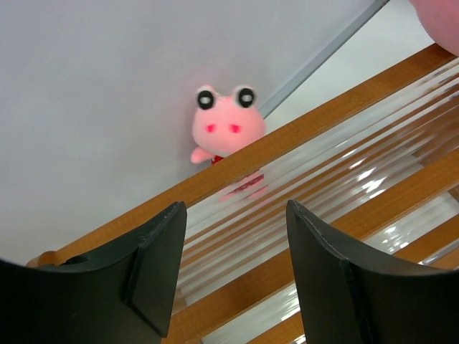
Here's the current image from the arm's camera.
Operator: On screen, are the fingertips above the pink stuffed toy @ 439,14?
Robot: nope
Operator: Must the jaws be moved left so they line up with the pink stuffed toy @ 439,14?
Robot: nope
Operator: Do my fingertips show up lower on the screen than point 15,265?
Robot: nope
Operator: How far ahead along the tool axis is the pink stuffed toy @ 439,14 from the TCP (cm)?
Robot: about 12.3cm
